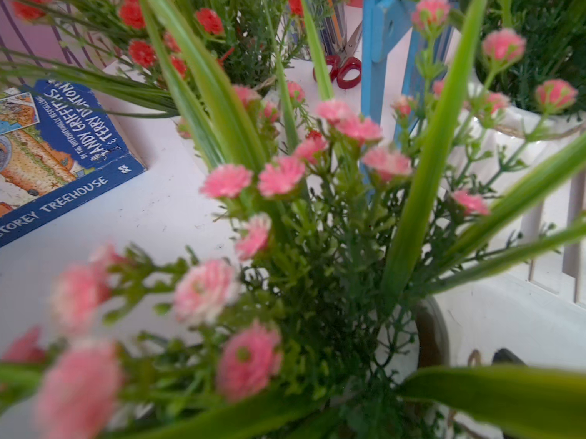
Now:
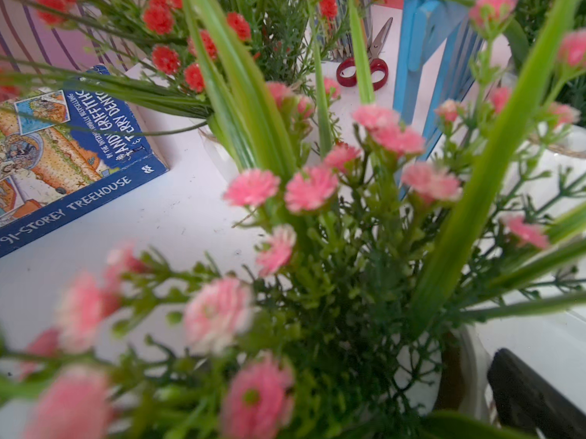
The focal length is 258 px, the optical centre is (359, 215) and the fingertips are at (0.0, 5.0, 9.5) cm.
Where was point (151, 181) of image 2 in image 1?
[129, 181]
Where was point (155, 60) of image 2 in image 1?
[132, 53]
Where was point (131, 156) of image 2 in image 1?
[107, 156]
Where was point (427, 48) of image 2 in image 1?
[387, 41]
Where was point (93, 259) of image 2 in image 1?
[74, 259]
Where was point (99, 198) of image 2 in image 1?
[74, 199]
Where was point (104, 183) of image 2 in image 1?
[79, 184]
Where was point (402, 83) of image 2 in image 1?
[367, 76]
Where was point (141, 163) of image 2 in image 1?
[117, 163]
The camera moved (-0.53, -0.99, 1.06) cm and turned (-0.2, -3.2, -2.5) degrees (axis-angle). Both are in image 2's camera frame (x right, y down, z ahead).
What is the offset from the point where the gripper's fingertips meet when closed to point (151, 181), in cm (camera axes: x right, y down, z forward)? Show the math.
In image 1: (129, 181)
Lens distortion: small
Corrected for the turn = (129, 181) rotated by (0.2, 3.2, 2.5) degrees = (155, 172)
Shift in y = 172 - 181 = -9 px, too small to triangulate
Depth: about 24.0 cm
Right of the camera: about -19.3 cm
Down from the camera: about -3.0 cm
From the fingertips = (right, down, depth) - fingertips = (-19.3, -3.0, 24.0) - (0.0, 5.0, 9.5) = (-19.3, -8.0, 14.5) cm
If I closed now, would that point be between the fingertips? no
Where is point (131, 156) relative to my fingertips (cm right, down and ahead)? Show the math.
In image 1: (107, 156)
Lens distortion: small
Corrected for the turn = (107, 156) rotated by (0.2, 3.2, 2.5) degrees = (136, 148)
Shift in y = 148 - 156 = -8 px, too small to triangulate
Depth: about 22.4 cm
Right of the camera: about -19.8 cm
Down from the camera: about -4.9 cm
From the fingertips = (right, down, depth) - fingertips = (-19.8, -4.9, 22.4) - (0.0, 5.0, 9.5) = (-19.8, -9.9, 12.9) cm
If I closed now, would that point be between the fingertips? no
